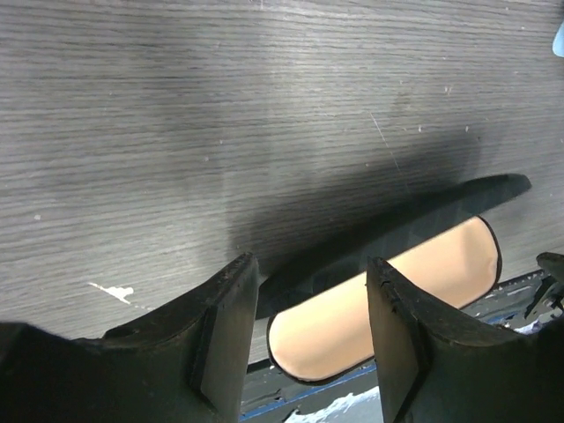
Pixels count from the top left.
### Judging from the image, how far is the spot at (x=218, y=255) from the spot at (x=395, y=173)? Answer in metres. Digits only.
0.103

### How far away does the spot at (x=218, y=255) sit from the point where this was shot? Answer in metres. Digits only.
0.193

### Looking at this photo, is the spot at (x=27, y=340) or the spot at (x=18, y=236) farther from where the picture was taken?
spot at (x=18, y=236)

